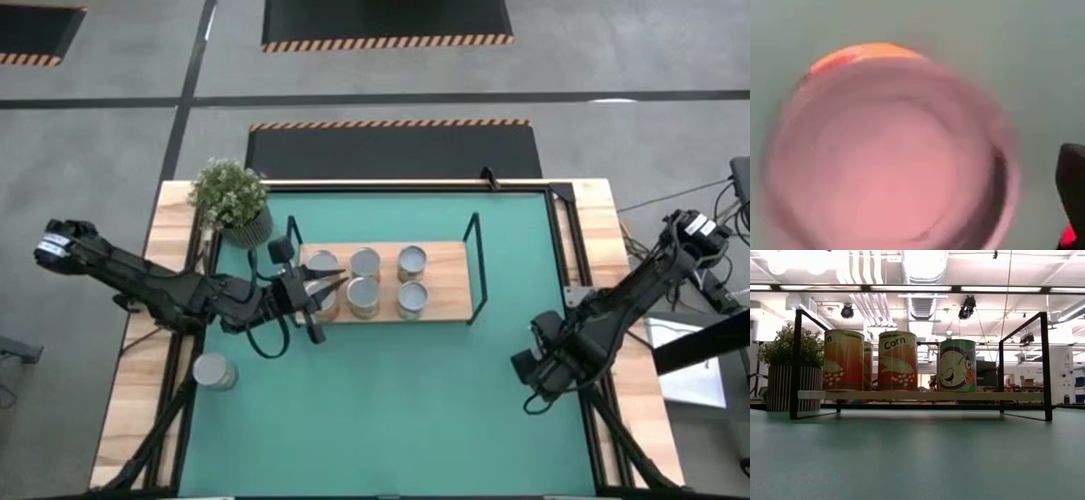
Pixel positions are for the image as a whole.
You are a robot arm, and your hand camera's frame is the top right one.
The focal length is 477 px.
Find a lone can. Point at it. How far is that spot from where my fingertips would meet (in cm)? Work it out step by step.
Where the fingertips would meet: pixel (907, 174), depth ~ 10.9 cm
Lone can: pixel (890, 173), depth ~ 12.9 cm
Forward = object depth - fingertip depth = 12.9 - 10.9 = 2.0 cm
Right of the fingertips ~ -0.3 cm
Down from the fingertips ~ 0.3 cm
Straight-line distance = sqrt(forward**2 + right**2 + down**2) = sqrt(2.0**2 + (-0.3)**2 + 0.3**2) = 2.0 cm
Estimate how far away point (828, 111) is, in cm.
12.2
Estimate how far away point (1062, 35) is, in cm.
13.8
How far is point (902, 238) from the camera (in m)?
0.13
